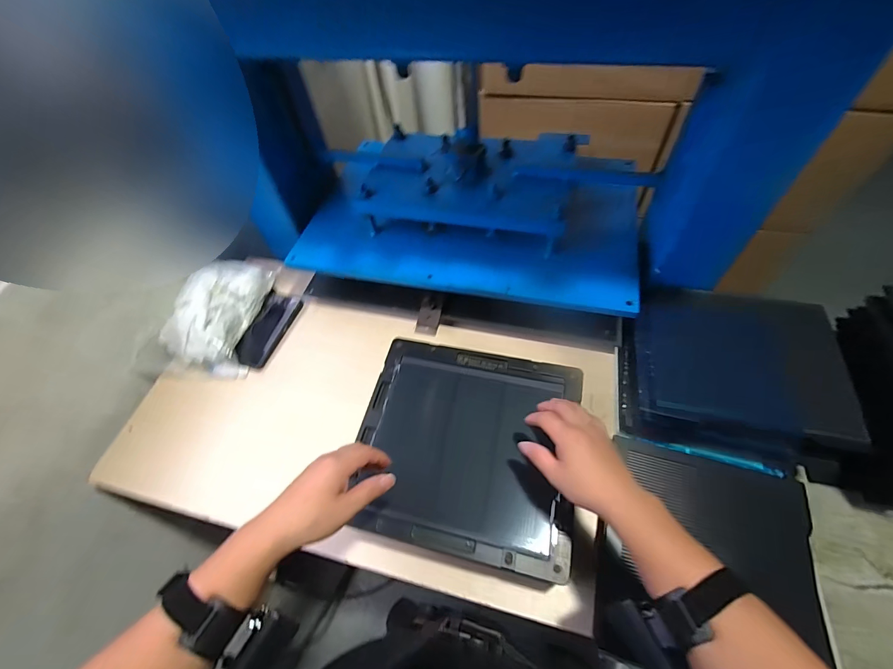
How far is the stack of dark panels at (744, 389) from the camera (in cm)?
56.8
